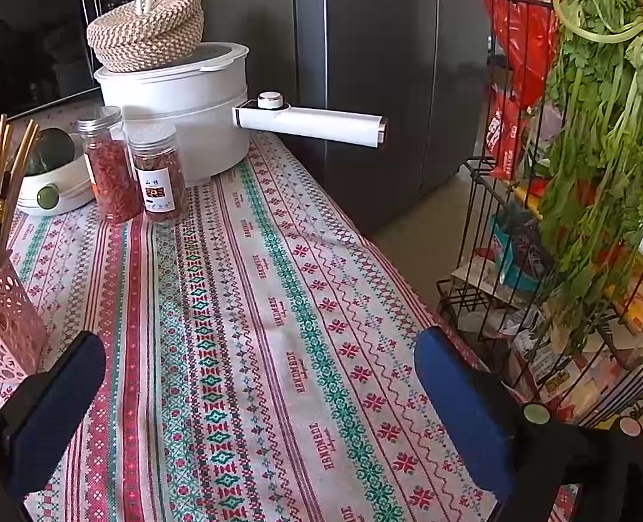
Let me know the depth of pixel column 405, row 50. Tell me briefly.
Around 0.716 m.
How far are pixel column 320, row 96 and pixel column 87, row 127 from each other? Tell me briefly.
About 0.385 m apart.
Compare the depth of pixel column 457, row 243 and pixel column 576, row 201. Which is farther? Tell me briefly.
Probably pixel column 457, row 243.
Depth of pixel column 320, row 96 minus depth of pixel column 220, row 332? Tell me briefly.
0.281 m more distance.
Camera-to-pixel column 116, row 163 range? Answer in a sentence.
That's 0.417 m.
Estimate the camera's range to pixel column 87, row 127. Answer in a sentence.
I'd say 0.373 m.
